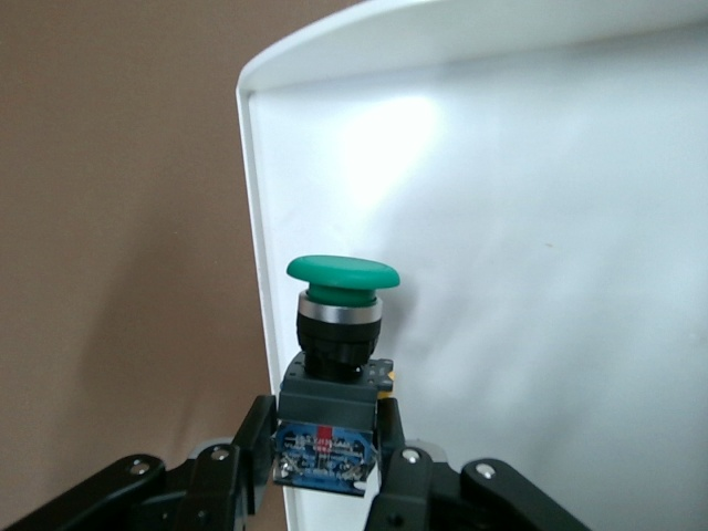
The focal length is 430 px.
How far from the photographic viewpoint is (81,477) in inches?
14.08

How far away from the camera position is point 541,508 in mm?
95

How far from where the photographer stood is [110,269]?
0.318m

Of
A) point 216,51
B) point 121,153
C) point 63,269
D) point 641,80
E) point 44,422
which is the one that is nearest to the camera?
point 641,80

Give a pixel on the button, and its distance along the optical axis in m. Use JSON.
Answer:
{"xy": [335, 332], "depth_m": 0.142}

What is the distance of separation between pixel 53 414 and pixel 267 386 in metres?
0.209

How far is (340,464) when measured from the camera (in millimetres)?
143

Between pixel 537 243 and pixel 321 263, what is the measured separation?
103mm

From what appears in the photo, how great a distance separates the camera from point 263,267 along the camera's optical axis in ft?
0.745

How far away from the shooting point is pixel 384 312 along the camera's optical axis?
216 mm

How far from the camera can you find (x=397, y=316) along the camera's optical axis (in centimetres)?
21.5

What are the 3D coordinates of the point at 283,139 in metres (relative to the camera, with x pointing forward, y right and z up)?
(0.214, -0.037, 0.064)

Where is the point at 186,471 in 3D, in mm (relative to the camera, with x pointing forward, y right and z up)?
(117, -47, -56)

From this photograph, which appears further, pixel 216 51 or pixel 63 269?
pixel 63 269

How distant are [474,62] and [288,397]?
156mm

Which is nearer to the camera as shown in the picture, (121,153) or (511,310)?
(511,310)

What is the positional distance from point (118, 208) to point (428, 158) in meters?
0.242

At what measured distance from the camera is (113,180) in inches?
12.33
